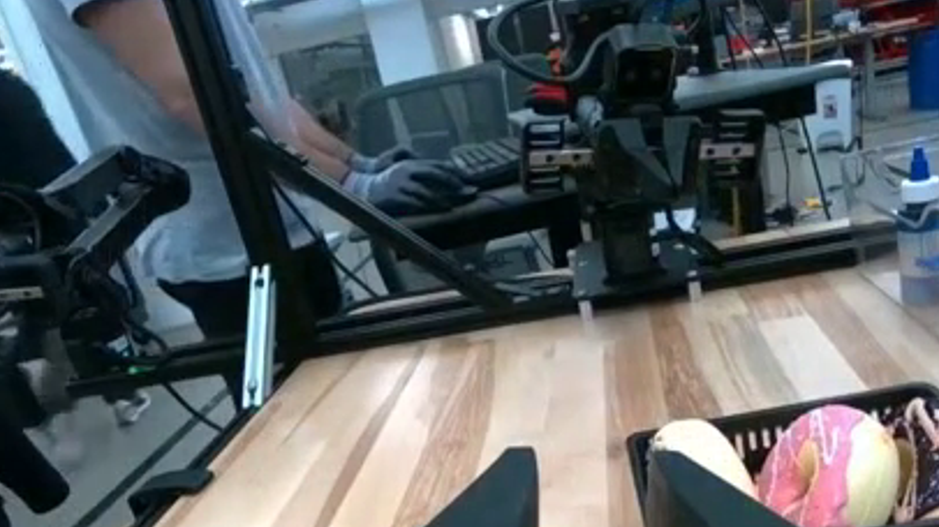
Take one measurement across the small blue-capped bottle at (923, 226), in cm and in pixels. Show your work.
Physical size ≈ 11.8 cm
Opposite edges: (923, 151), (923, 306)
Apparent size = 306 - 151 = 155 px
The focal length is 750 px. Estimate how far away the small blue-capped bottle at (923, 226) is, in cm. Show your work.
Depth = focal length × physical size / apparent size = 750 × 11.8 / 155 = 57.1 cm
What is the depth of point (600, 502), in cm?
44.2
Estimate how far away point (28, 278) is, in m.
0.691
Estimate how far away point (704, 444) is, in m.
0.317
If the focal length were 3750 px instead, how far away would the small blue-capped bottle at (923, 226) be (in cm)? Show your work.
Depth = focal length × physical size / apparent size = 3750 × 11.8 / 155 = 285.5 cm
